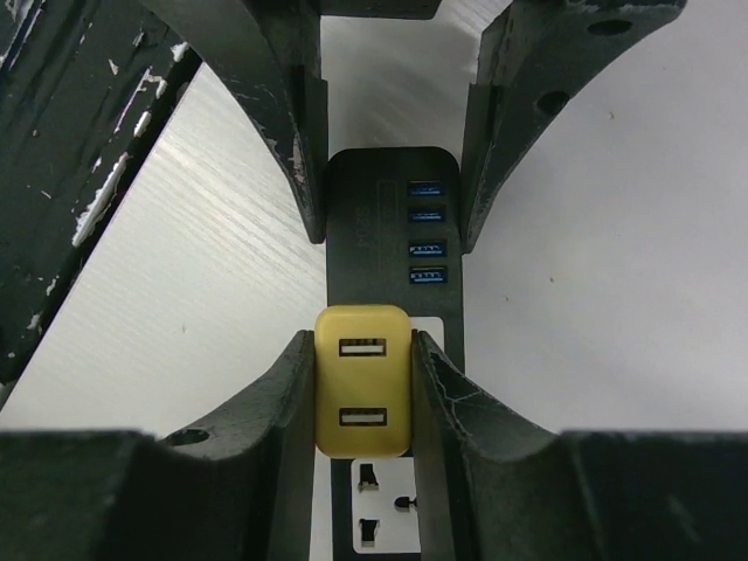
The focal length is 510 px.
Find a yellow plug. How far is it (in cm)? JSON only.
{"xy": [360, 332], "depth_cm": 13.4}
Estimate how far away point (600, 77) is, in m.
0.202
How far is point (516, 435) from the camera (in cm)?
7.4
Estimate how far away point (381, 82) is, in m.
0.206
